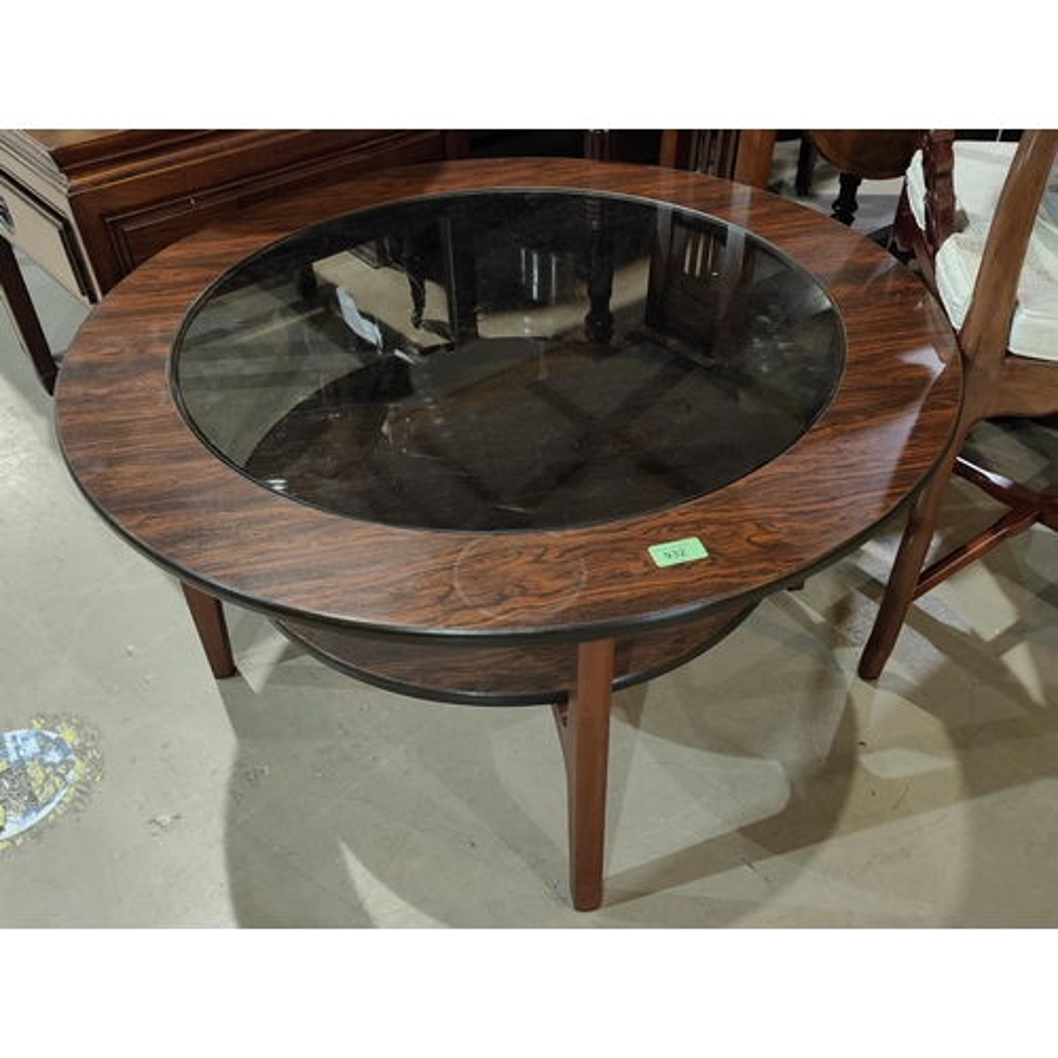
Looking at the round coffee table, how wide is it, in meters?
=> 1.02
Exceeds 0.017 metres in width: the chair leg at (906,570)?
=> Yes.
Let me know the depth of the round coffee table. Report lengths in meters.
=> 1.76
Depth reading at the lower tier shelf, in meters?
=> 1.81
